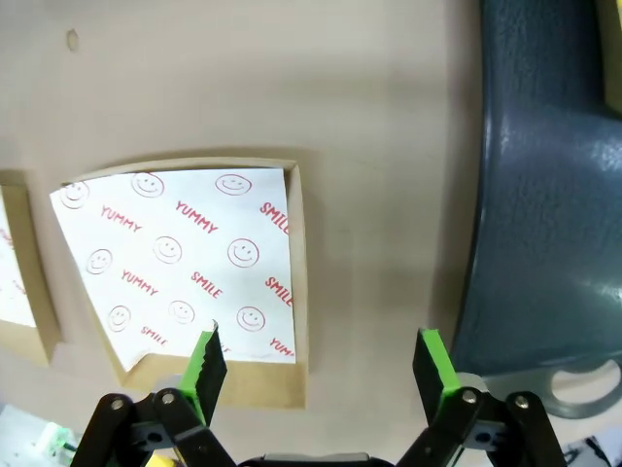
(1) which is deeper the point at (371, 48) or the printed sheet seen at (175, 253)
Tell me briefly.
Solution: Farther: the printed sheet seen at (175, 253)
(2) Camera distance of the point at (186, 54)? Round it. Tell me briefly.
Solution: Its depth is about 0.16 m.
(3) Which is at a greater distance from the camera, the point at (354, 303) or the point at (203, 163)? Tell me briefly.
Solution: I'd go with the point at (354, 303).
